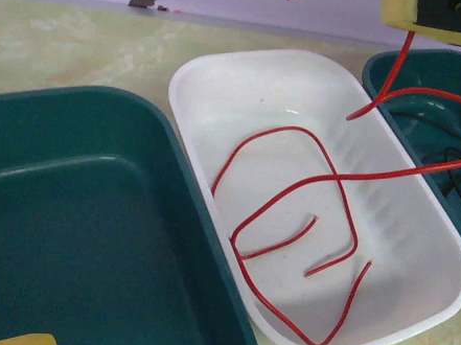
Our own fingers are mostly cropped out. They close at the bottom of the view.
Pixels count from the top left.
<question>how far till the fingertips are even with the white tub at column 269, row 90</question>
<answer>Approx. 30.8 cm</answer>
